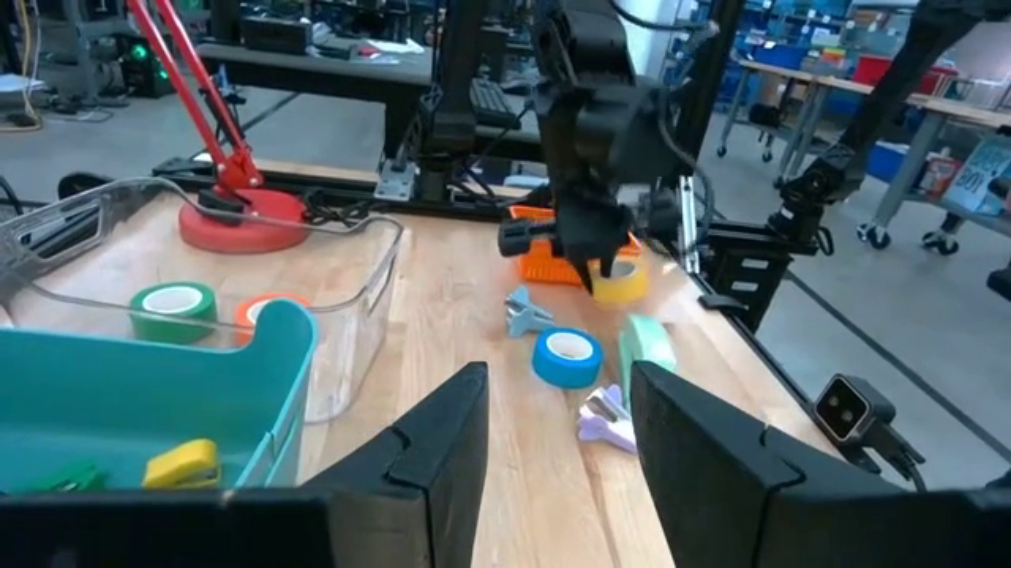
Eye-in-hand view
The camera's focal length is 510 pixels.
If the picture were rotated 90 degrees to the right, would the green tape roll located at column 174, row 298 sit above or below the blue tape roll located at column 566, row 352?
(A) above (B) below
A
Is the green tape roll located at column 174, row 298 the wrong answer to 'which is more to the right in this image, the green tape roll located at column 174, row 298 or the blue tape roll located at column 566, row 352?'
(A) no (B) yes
B
